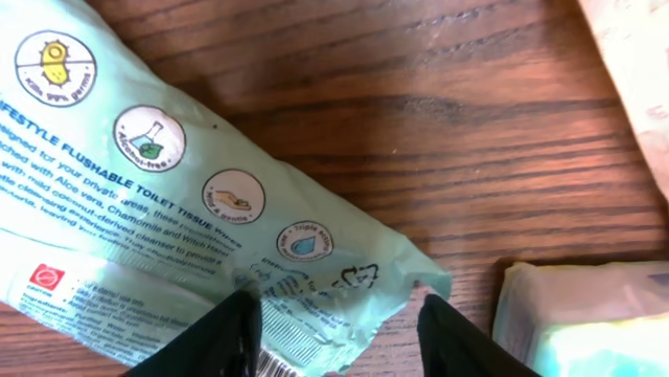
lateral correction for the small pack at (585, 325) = right
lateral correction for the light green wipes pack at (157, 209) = left
